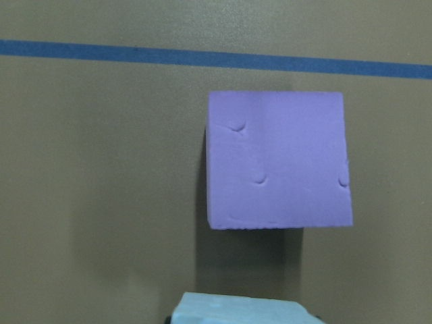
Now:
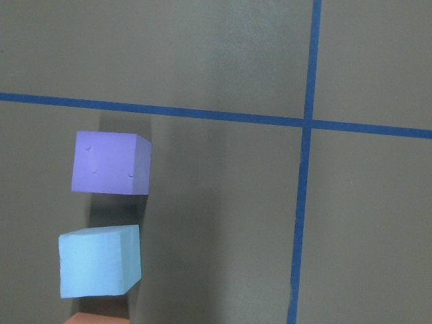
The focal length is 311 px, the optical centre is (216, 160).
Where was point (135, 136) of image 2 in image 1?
[340, 96]
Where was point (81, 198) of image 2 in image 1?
[175, 236]
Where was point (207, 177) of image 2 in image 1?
[404, 179]
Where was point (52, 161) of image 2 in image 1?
[109, 168]
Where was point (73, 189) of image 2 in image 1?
[214, 225]
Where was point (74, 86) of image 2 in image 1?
[141, 23]
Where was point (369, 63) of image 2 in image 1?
out of view
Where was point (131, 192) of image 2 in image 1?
[350, 220]
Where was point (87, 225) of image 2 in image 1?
[192, 290]
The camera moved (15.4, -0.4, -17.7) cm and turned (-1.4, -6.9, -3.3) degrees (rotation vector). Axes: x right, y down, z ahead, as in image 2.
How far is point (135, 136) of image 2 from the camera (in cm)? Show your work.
Same point in image 1: (340, 96)
Lens distortion: small
With the camera's turn undone = (340, 96) rotated by (1.4, 6.9, 3.3) degrees = (391, 93)
Disparity in x = 391 - 135 = 256 px
Pixels from centre = 391 - 216 = 175 px
Depth = (focal length * move right - pixels from centre * move ahead) / disparity = (311 * 15.4 - 175 * (-17.7)) / 256 = (4789.4 - (-3097.5)) / 256 = 7886.9 / 256 = 30.8 cm
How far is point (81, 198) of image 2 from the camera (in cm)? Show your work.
Same point in image 1: (175, 236)
Lens distortion: small
With the camera's turn undone = (175, 236) rotated by (1.4, 6.9, 3.3) degrees = (209, 226)
Disparity in x = 209 - 81 = 128 px
Pixels from centre = 209 - 216 = -7 px
Depth = (focal length * move right - pixels from centre * move ahead) / disparity = (311 * 15.4 - (-7) * (-17.7)) / 128 = (4789.4 - 123.9) / 128 = 4665.5 / 128 = 36.4 cm
